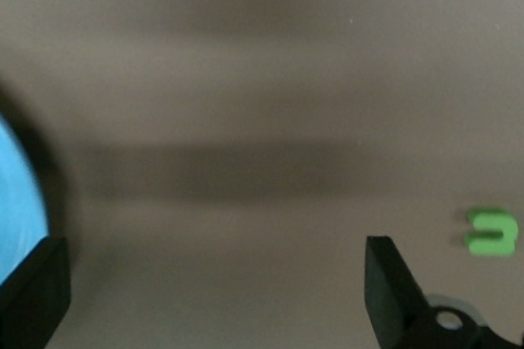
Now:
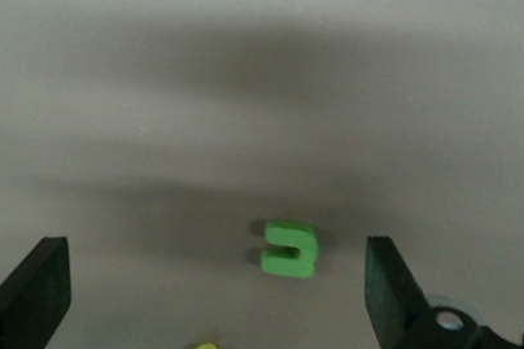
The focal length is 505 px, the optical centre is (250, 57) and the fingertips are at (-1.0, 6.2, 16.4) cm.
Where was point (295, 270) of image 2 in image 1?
[498, 250]
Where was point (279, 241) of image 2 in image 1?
[484, 226]
